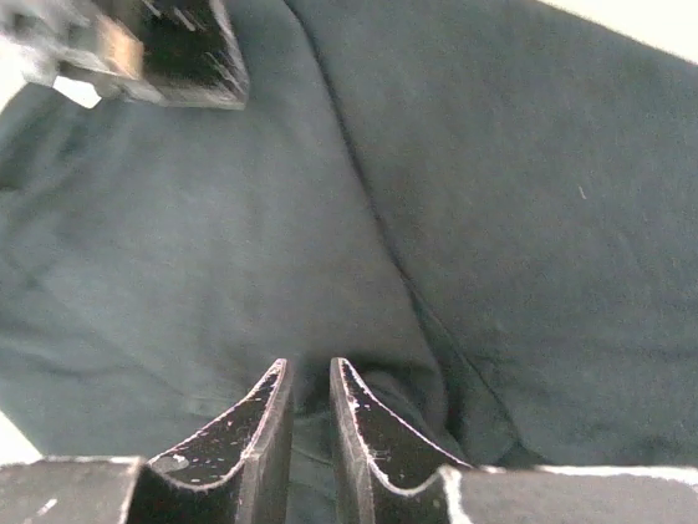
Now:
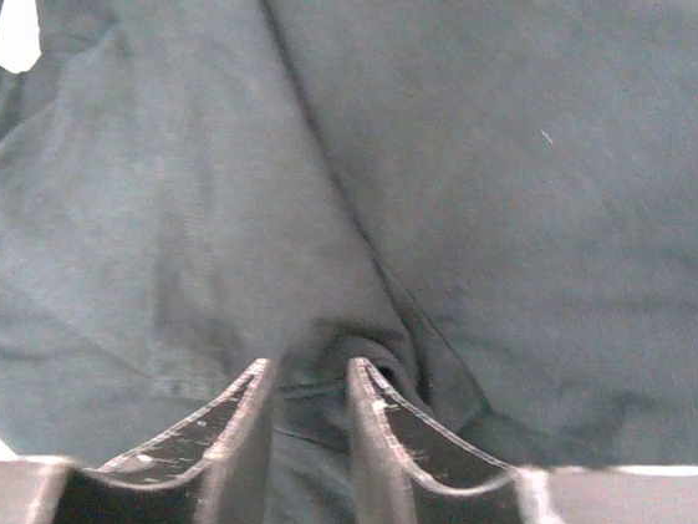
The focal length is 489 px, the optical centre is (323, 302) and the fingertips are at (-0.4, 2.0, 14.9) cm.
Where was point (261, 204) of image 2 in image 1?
[306, 238]
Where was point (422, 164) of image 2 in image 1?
[463, 212]
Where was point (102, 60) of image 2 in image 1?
[163, 100]
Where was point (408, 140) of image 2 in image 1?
[450, 188]
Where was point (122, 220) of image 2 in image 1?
[172, 247]
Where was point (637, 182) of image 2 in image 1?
[668, 241]
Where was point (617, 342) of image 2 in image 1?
[648, 390]
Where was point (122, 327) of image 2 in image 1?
[162, 347]
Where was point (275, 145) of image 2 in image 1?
[322, 184]
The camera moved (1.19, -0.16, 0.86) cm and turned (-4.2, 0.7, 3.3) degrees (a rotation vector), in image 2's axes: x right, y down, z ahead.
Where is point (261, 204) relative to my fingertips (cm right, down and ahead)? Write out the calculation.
Same point in image 1: (306, 238)
Lens distortion: small
Without the rotation = (306, 238) rotated by (4.2, -0.7, -3.3) degrees = (295, 202)
Parallax in x = 295 - 261 = 34 px
Pixels from centre = 295 - 323 = -28 px
Depth = (focal length × move right - pixels from centre × move ahead) / parallax = (489 × 1.19 - (-28) × 0.86) / 34 = (581.91 - (-24.08)) / 34 = 605.99 / 34 = 17.8 cm
Right of the camera = (x - centre x) × depth / focal length = (261 - 323) × 17.8 / 489 = -2.3 cm
Down from the camera = (y - centre y) × depth / focal length = (204 - 302) × 17.8 / 489 = -3.6 cm
Offset = (right, down, depth) - fingertips = (-2.3, -3.6, 17.8) - (-0.4, 2.0, 14.9) = (-1.9, -5.6, 2.9) cm
Between the fingers? no
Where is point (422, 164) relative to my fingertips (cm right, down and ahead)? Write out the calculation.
Same point in image 1: (463, 212)
Lens distortion: small
Without the rotation = (463, 212) rotated by (4.2, -0.7, -3.3) degrees = (452, 167)
Parallax in x = 452 - 422 = 30 px
Pixels from centre = 452 - 323 = 129 px
Depth = (focal length × move right - pixels from centre × move ahead) / parallax = (489 × 1.19 - 129 × 0.86) / 30 = (581.91 - 110.94) / 30 = 470.97 / 30 = 15.7 cm
Right of the camera = (x - centre x) × depth / focal length = (422 - 323) × 15.7 / 489 = 3.2 cm
Down from the camera = (y - centre y) × depth / focal length = (164 - 302) × 15.7 / 489 = -4.4 cm
Offset = (right, down, depth) - fingertips = (3.2, -4.4, 15.7) - (-0.4, 2.0, 14.9) = (3.6, -6.4, 0.8) cm
Between the fingers? no
